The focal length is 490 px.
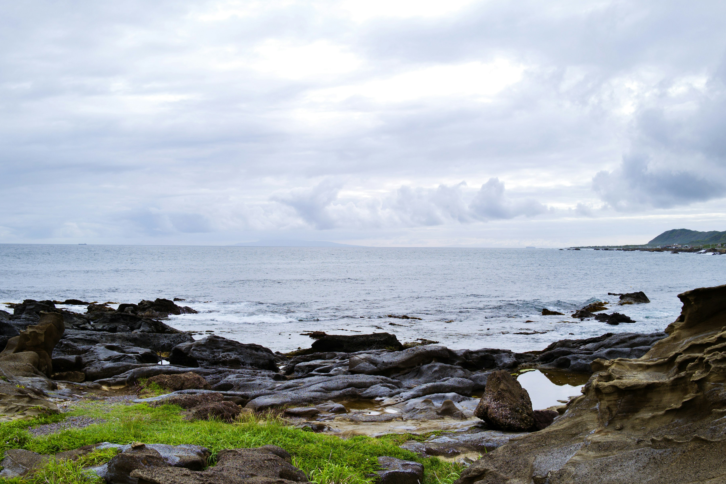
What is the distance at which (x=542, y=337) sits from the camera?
3054 cm

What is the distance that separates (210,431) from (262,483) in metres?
3.51

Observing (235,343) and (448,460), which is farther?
(235,343)

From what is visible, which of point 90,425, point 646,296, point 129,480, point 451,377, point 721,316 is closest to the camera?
point 129,480

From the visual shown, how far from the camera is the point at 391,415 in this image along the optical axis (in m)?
13.3

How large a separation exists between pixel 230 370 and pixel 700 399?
16622mm

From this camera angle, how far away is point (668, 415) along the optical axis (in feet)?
19.6

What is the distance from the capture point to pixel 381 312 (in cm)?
4282

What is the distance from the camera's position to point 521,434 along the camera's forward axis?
1008 centimetres

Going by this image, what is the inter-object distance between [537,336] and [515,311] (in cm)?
1272

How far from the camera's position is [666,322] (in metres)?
35.2

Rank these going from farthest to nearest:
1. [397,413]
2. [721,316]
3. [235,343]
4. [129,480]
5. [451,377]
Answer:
[235,343] > [451,377] > [397,413] > [721,316] > [129,480]

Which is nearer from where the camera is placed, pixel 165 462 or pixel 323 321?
pixel 165 462

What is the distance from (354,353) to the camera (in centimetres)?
2184

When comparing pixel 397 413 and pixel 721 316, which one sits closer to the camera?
pixel 721 316

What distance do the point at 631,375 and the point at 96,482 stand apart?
289 inches

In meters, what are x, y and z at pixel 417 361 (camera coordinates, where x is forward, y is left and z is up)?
(19.23, -2.13, -4.73)

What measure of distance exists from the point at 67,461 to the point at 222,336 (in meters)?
23.9

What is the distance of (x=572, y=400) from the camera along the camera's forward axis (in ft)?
26.7

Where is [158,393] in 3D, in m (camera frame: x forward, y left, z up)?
(14.76, 6.21, -4.60)

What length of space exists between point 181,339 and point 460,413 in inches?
742

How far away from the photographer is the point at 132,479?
232 inches

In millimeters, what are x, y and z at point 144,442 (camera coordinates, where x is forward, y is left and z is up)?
(7506, 3375, -3110)
